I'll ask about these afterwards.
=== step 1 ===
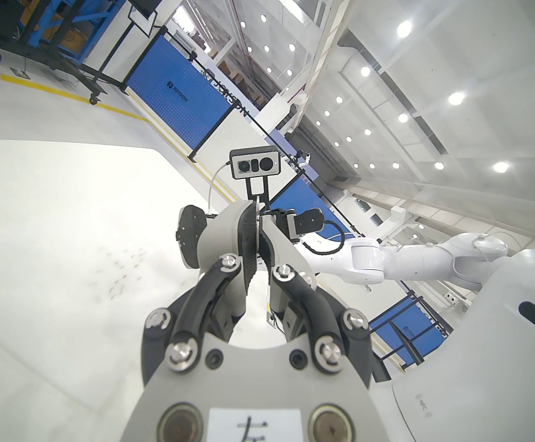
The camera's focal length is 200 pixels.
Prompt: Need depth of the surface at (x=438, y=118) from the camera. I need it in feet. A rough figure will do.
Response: 11

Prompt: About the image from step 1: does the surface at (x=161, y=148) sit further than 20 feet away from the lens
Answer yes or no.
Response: no

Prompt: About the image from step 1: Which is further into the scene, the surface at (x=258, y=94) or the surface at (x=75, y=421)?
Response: surface at (x=258, y=94)

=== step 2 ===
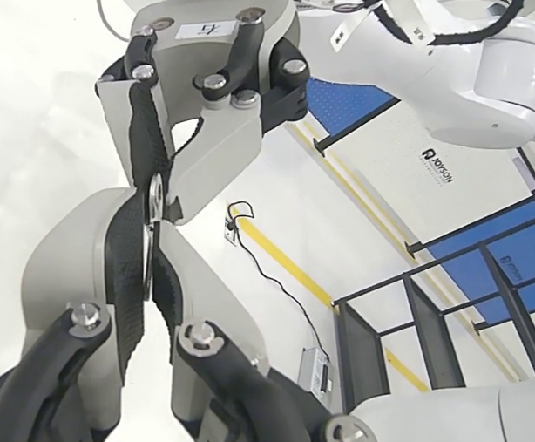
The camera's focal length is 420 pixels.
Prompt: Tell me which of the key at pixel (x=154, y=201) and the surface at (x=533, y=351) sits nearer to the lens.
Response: key at pixel (x=154, y=201)

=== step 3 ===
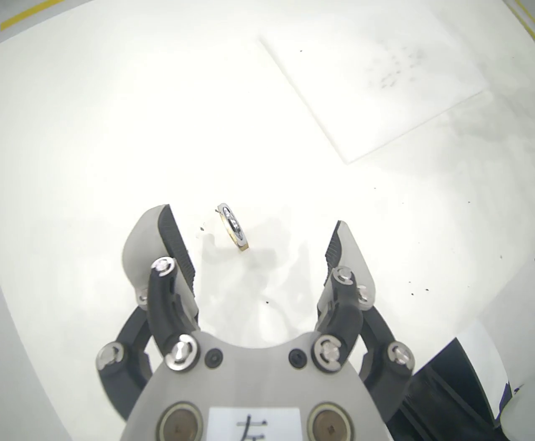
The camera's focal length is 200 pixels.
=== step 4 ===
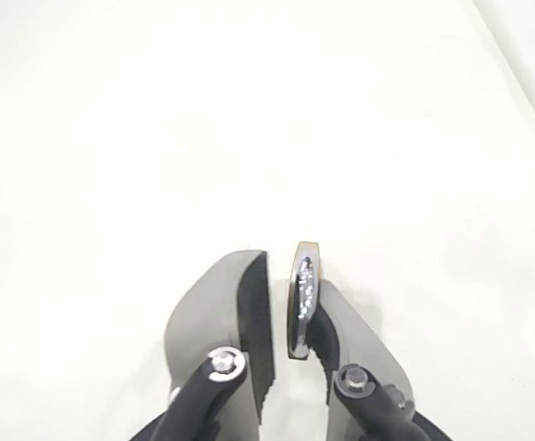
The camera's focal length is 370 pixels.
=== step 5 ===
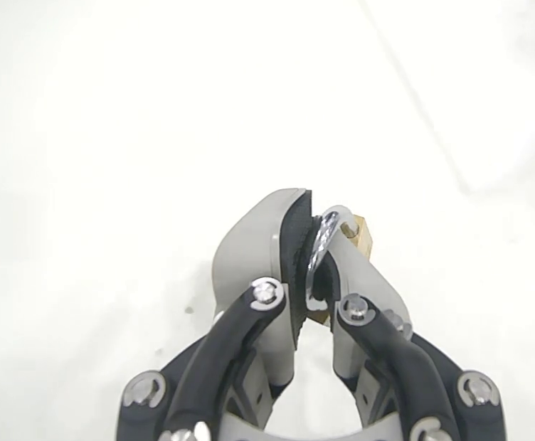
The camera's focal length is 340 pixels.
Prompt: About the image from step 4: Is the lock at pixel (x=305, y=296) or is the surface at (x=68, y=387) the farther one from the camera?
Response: surface at (x=68, y=387)

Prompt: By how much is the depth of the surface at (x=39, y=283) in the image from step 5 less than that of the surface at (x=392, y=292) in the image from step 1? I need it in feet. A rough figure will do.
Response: 11

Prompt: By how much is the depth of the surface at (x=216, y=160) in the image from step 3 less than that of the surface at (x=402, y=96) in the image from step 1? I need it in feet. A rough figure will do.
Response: 12

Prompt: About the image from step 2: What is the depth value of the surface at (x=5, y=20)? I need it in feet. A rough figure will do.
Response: 1

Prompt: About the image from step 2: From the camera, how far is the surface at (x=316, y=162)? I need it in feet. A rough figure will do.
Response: 12

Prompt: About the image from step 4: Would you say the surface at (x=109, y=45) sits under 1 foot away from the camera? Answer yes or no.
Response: yes

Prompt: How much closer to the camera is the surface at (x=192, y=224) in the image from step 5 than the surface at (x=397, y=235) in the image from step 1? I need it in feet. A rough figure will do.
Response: 18

